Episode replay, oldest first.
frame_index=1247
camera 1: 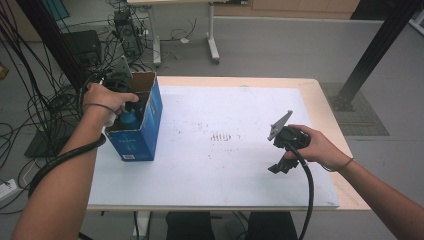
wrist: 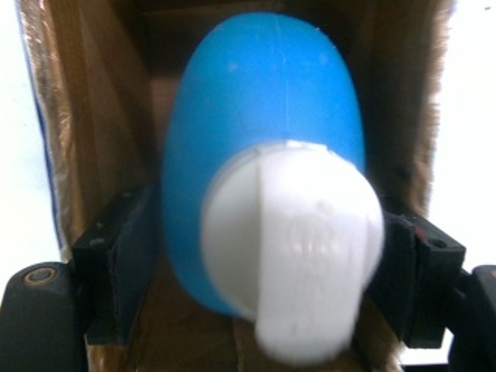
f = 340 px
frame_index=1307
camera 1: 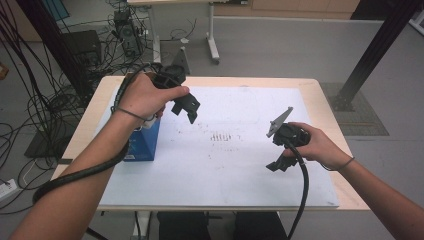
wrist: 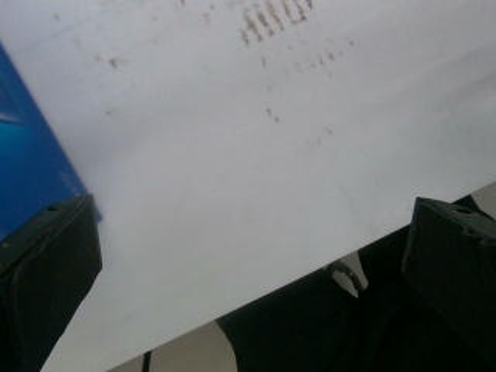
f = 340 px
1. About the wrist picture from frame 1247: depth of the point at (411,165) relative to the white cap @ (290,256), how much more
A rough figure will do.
36 mm.
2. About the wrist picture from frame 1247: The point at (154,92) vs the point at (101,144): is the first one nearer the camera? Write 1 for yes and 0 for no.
0
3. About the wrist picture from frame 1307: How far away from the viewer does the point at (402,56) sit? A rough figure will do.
330 mm, roughly.
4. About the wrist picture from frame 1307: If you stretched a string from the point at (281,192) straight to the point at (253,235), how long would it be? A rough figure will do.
Approximately 48 mm.
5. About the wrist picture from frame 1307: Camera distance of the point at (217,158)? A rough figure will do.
309 mm from the camera.
